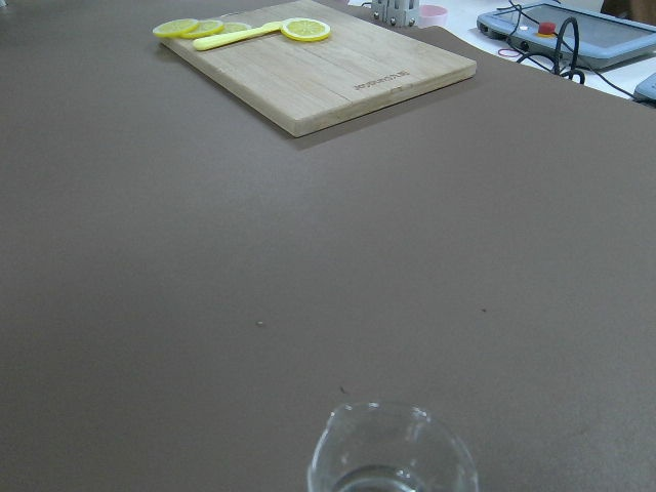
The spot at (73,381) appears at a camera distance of 23.4 centimeters.
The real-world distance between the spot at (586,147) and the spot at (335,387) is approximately 32.1 centimeters.
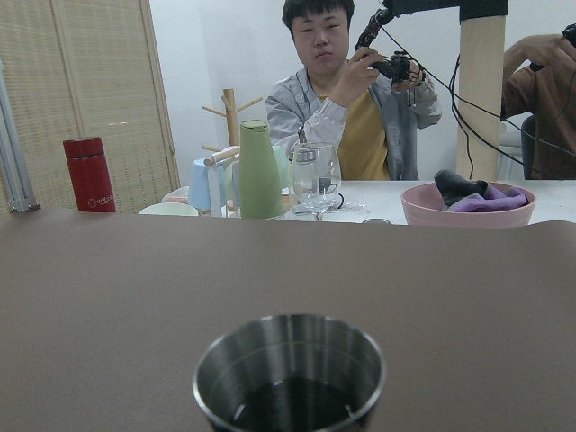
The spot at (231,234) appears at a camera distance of 55.5 centimeters.
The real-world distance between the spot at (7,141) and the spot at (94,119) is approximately 95.9 centimeters.
